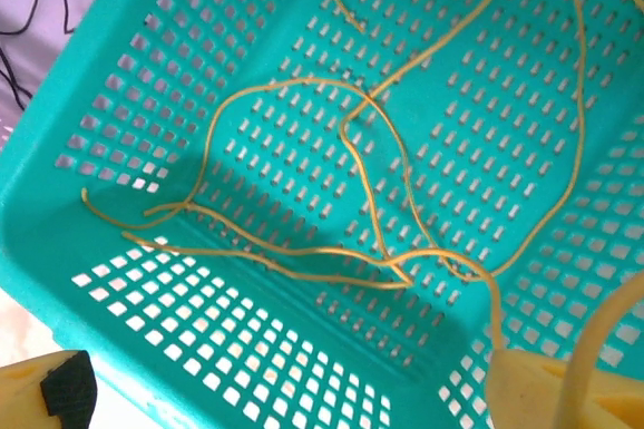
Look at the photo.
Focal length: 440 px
1. What's the approach distance from the fingertips to the teal basket at x=271, y=369 in millimetres?
90 mm
2. Compute the lateral displacement of the teal basket at x=271, y=369 from the center of the fingertips. (in millimetres)
8 mm to the left
